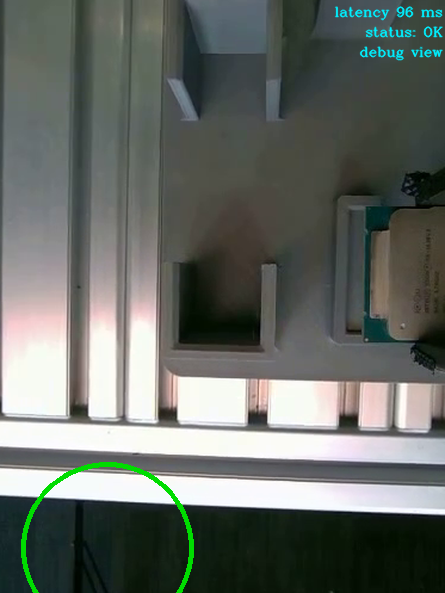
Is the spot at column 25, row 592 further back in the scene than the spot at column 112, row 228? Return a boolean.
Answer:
true
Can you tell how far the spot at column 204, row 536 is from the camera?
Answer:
105.5 cm
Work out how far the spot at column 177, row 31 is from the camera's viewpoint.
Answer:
15.9 cm
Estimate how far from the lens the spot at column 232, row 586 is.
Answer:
105.6 cm
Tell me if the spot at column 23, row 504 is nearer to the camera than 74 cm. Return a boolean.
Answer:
false
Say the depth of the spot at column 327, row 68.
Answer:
19.2 cm
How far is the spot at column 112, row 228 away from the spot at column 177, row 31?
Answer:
8.4 cm
